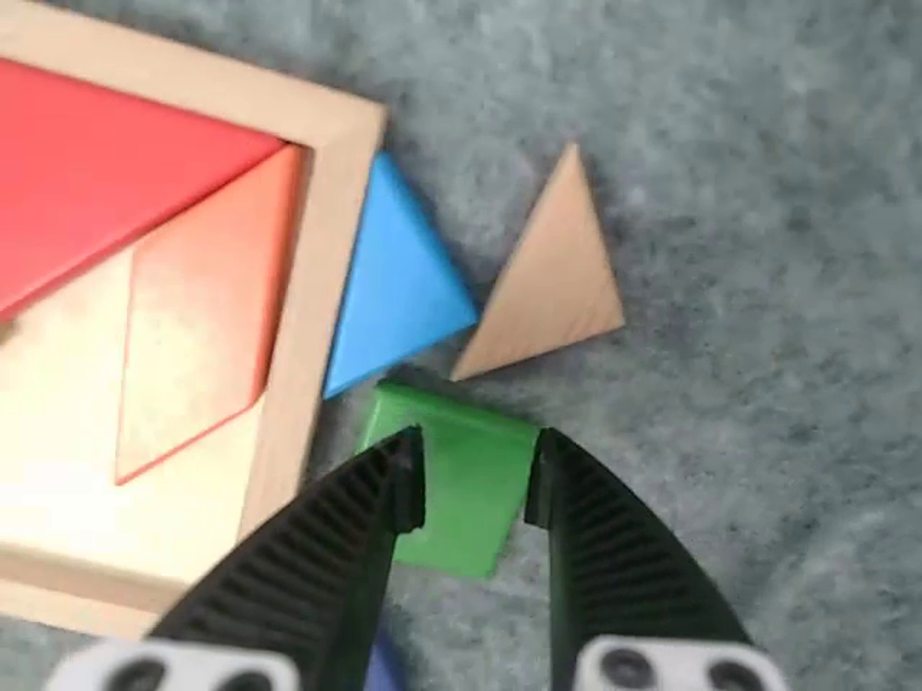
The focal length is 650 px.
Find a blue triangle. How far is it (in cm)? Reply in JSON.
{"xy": [396, 281], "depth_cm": 11.8}
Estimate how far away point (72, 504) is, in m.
0.14
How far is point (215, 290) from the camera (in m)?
0.12
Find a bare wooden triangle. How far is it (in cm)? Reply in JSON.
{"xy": [549, 281], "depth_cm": 11.8}
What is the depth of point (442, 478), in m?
0.13
